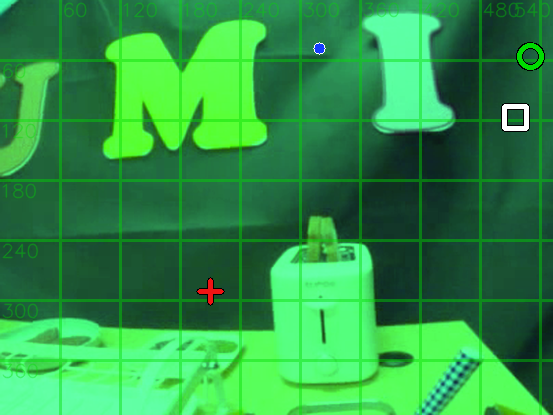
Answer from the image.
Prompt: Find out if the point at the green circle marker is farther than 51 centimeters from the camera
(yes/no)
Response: yes

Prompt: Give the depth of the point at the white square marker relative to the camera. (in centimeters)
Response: about 80.0 centimeters

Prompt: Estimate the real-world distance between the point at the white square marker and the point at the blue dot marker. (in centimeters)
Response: about 43.6 centimeters

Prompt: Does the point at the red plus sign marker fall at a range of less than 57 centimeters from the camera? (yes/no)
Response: no

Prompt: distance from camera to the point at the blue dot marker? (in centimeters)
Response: about 85.3 centimeters

